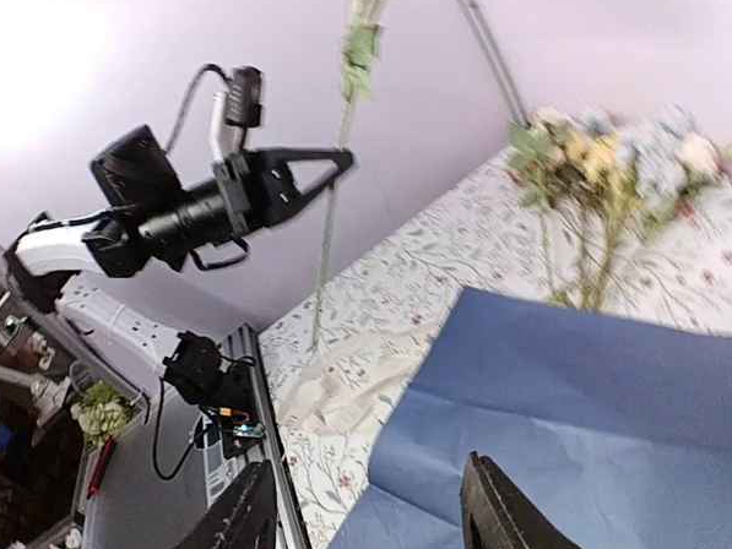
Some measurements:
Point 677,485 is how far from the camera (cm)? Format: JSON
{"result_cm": 24.4}

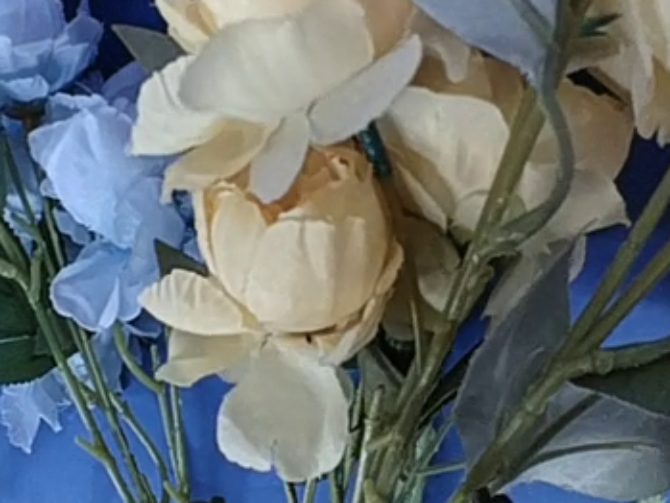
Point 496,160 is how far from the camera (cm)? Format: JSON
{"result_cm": 10.4}

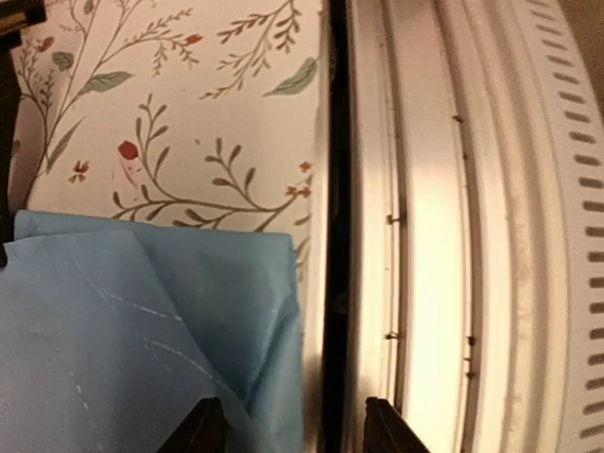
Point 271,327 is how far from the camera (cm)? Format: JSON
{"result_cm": 10.5}

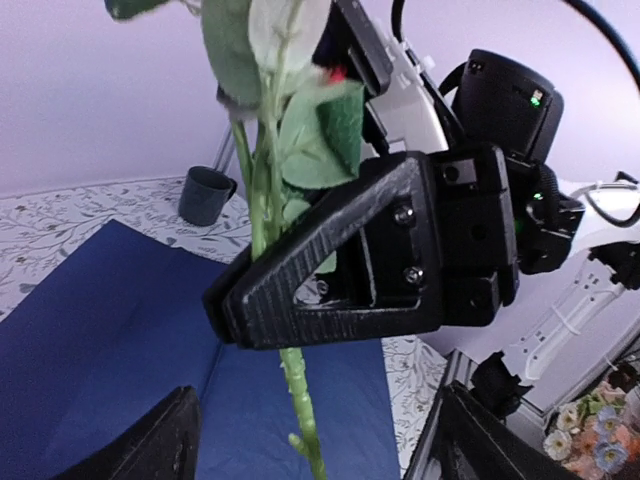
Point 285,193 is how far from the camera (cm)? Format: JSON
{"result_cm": 9.3}

